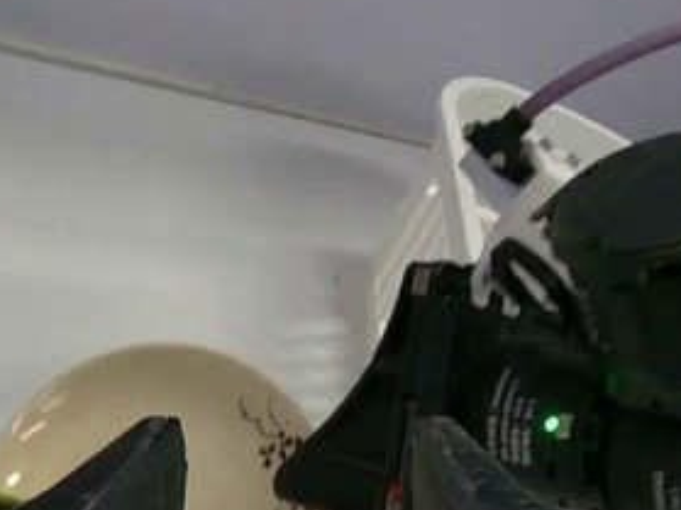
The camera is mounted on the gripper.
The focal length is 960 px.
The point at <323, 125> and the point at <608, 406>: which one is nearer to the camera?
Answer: the point at <608, 406>
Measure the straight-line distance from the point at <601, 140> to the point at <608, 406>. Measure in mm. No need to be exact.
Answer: 455 mm
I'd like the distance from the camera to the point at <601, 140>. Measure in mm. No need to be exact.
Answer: 704 mm
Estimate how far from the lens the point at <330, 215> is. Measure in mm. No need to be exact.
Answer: 754 mm
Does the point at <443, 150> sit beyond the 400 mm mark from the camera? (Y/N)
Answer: Y
